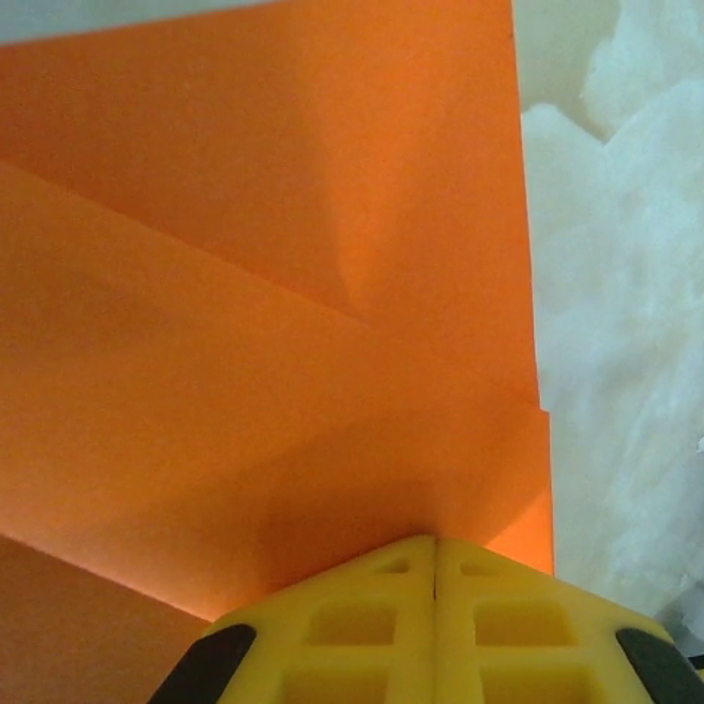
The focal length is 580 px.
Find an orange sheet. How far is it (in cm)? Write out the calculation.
Position in the image: (200, 436)
Endpoints: (156, 596), (289, 292)
Apparent size = sqrt((289 - 156)^2 + (596 - 292)^2) = 332 px
Real size: about 3.7 cm
Depth = focal length * real size / apparent size = 580 * 3.7 / 332 = 6.5 cm
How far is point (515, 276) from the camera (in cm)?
8.7
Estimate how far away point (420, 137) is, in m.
0.070
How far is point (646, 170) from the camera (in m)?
0.104
